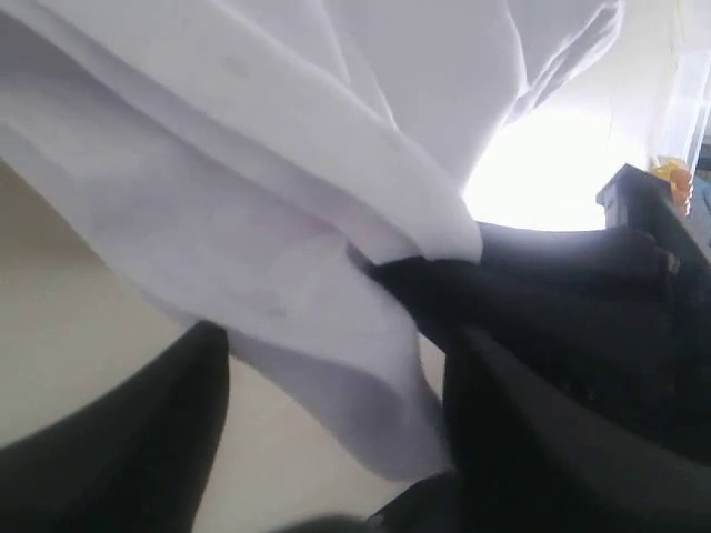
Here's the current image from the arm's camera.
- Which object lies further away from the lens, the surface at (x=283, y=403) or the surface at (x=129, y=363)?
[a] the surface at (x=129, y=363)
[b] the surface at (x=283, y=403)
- [b]
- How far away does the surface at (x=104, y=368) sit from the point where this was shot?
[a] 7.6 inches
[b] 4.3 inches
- [a]
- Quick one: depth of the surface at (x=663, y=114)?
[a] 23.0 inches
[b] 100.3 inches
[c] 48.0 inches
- [c]
